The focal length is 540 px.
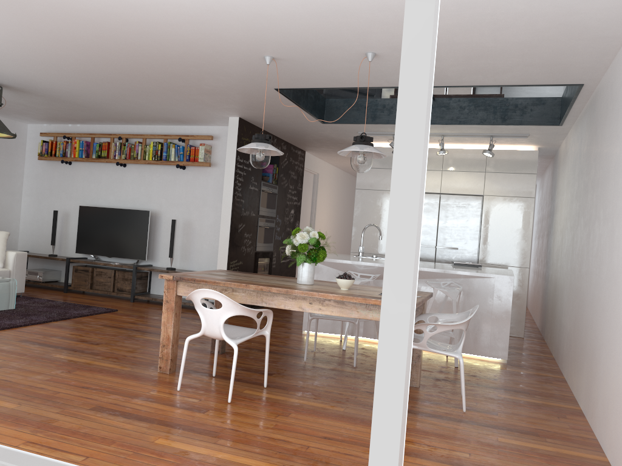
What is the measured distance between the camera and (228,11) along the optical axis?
11.4 ft

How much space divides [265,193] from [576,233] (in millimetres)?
4126

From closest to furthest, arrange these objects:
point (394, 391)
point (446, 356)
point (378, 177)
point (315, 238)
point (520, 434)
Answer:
point (394, 391) < point (520, 434) < point (315, 238) < point (446, 356) < point (378, 177)

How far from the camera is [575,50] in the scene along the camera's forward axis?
3645 mm

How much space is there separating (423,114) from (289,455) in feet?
6.27

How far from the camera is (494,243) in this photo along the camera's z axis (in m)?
7.12

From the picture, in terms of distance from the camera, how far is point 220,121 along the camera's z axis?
705 centimetres

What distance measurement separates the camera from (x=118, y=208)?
312 inches

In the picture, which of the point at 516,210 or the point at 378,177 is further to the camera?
the point at 378,177

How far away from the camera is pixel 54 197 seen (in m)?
8.32

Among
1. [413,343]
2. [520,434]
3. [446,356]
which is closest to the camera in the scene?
[520,434]

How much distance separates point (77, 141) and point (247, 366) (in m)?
5.23

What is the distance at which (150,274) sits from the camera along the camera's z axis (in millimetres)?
7700

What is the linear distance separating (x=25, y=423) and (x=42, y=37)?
2991 millimetres

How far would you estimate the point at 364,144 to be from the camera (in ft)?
13.0

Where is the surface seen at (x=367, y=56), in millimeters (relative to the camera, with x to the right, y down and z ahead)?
(424, -1318, 4022)

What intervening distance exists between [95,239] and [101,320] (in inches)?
88.2

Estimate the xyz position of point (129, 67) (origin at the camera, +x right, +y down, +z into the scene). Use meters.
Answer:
(-1.65, -1.51, 4.90)

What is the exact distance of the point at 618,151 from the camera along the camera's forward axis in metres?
3.36

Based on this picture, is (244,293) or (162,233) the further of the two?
(162,233)

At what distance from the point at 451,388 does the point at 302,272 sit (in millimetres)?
1499

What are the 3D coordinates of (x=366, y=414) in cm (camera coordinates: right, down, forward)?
(35, 116, 343)

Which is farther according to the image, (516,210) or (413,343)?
(516,210)
